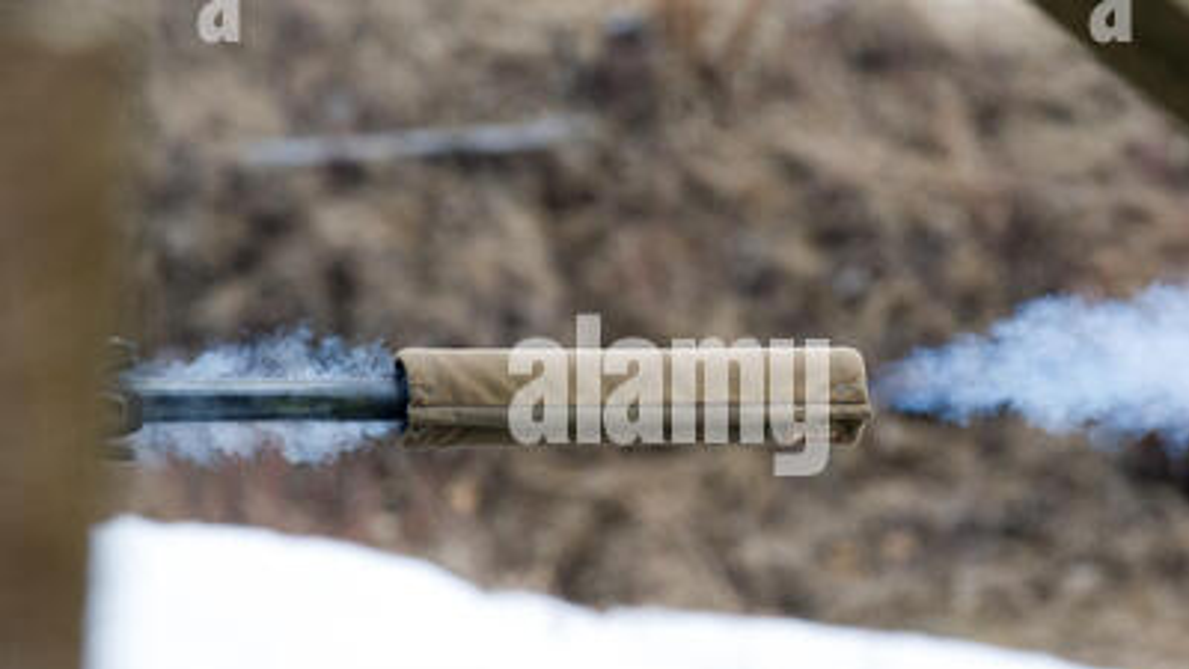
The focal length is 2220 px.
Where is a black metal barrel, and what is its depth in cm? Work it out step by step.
Location: (269, 399)
Opposite edges: (126, 393), (405, 399)
Apparent size = √((405 - 126)² + (399 - 393)²) = 279 px
Actual size ≈ 15.0 cm
Depth = focal length × actual size / apparent size = 2220 × 15.0 / 279 = 119.4 cm
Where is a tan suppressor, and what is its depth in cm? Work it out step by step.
Location: (637, 390)
Opposite edges: (411, 390), (863, 390)
Apparent size = 863 - 411 = 452 px
Actual size ≈ 24.0 cm
Depth = focal length × actual size / apparent size = 2220 × 24.0 / 452 = 117.9 cm
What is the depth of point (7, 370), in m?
0.776
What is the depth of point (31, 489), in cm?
78.0
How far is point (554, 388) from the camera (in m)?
1.182
